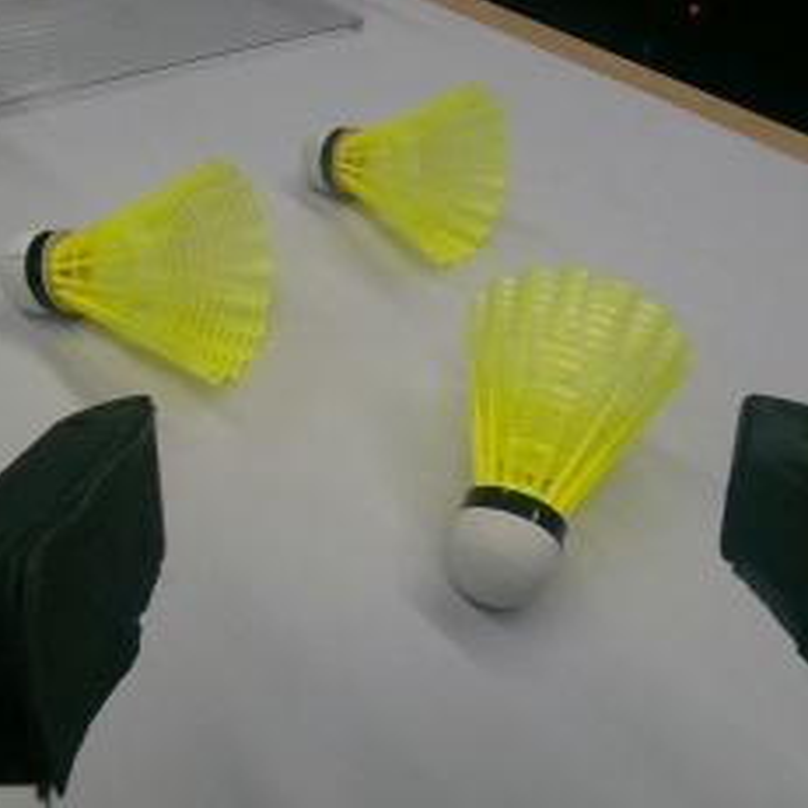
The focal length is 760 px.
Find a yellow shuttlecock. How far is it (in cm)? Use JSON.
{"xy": [417, 166], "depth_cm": 29.4}
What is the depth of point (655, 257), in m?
0.32
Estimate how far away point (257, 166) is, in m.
0.34
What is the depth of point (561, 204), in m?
0.34
